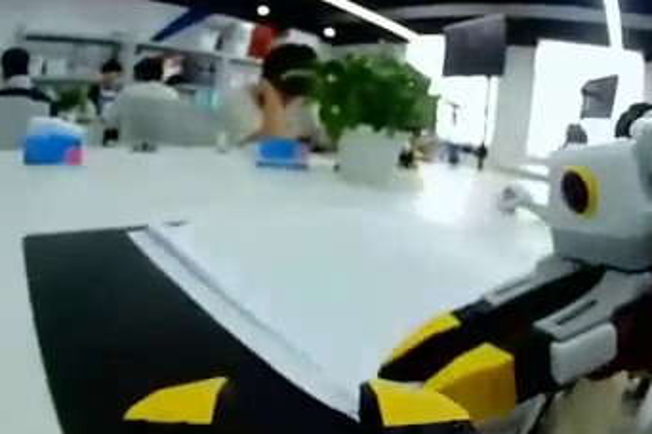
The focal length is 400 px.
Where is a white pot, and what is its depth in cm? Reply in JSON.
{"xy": [370, 151], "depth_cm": 89.8}
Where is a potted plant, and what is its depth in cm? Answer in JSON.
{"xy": [374, 103], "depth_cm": 82.5}
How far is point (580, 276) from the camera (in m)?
0.173
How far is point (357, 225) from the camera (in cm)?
47.6
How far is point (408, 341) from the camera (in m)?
0.192
